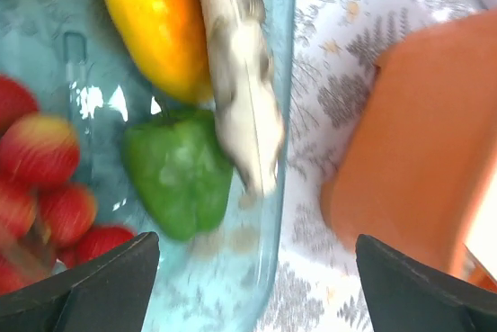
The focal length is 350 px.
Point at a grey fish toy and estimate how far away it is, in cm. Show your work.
Location: (250, 128)
Edge pixels: (213, 90), (272, 82)
Apparent size = √((272 − 213)² + (90 − 82)²) = 60 px
Physical size ≈ 3.3 cm
Distance = focal length × physical size ÷ apparent size = 350 × 3.3 ÷ 60 = 19.2 cm
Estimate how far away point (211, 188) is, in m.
0.228
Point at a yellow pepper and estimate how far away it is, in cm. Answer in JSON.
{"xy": [155, 13], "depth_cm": 20.3}
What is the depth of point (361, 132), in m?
0.340
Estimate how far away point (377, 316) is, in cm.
12.3
